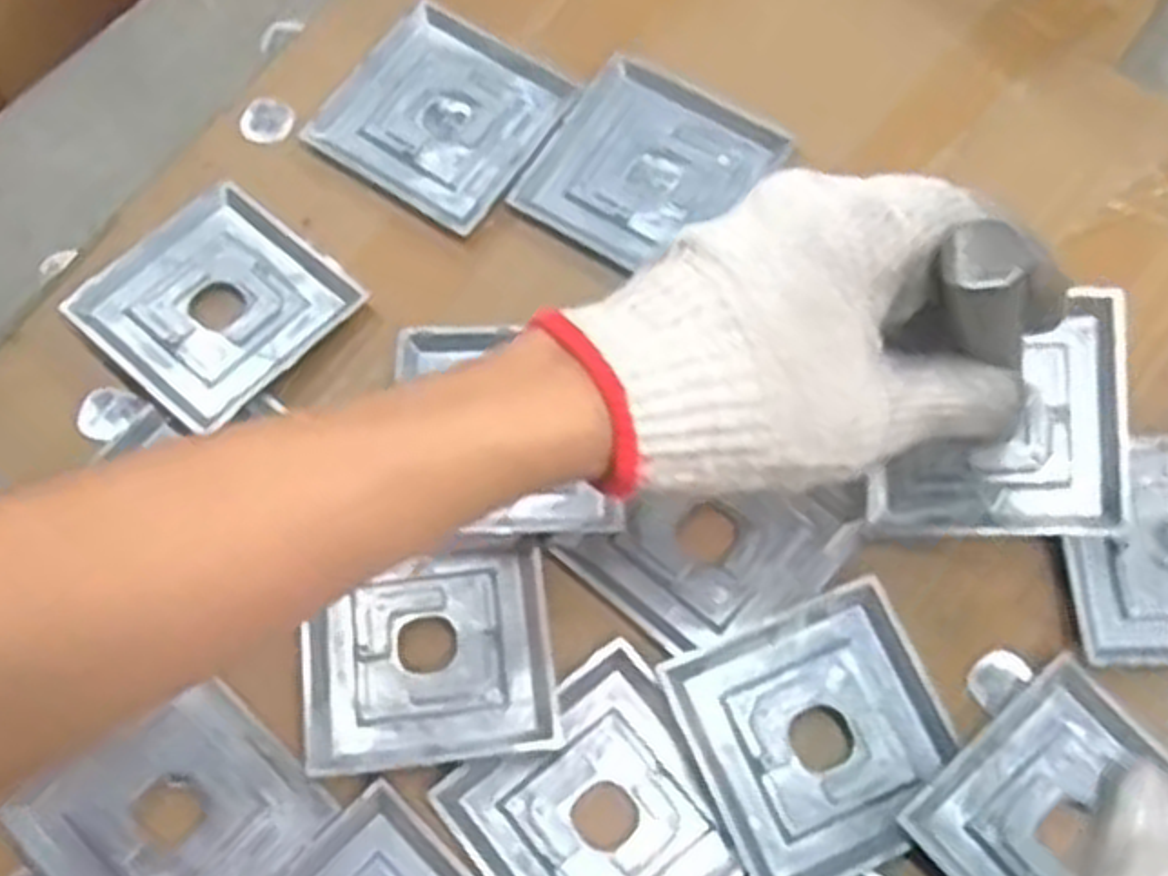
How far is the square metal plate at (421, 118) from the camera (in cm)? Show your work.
Edges: (358, 65), (527, 167)
Real size ≈ 8.7 cm
Size in the image = sqrt((527 - 358)^2 + (167 - 65)^2) = 197 px
Focal length ≈ 1290 px
Depth = focal length * real size / size in the image = 1290 * 8.7 / 197 = 57.0 cm
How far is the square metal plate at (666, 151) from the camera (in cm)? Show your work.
Edges: (506, 202), (791, 142)
Real size ≈ 12.3 cm
Size in the image = sqrt((791 - 506)^2 + (202 - 142)^2) = 291 px
Depth = focal length * real size / size in the image = 1290 * 12.3 / 291 = 54.5 cm
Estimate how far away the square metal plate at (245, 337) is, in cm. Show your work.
Edges: (127, 378), (294, 232)
Real size ≈ 9.2 cm
Size in the image = sqrt((294 - 127)^2 + (378 - 232)^2) = 222 px
Depth = focal length * real size / size in the image = 1290 * 9.2 / 222 = 53.5 cm
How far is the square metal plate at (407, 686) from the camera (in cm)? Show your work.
Edges: (301, 684), (552, 649)
Real size ≈ 9.4 cm
Size in the image = sqrt((552 - 301)^2 + (684 - 649)^2) = 253 px
Depth = focal length * real size / size in the image = 1290 * 9.4 / 253 = 47.9 cm
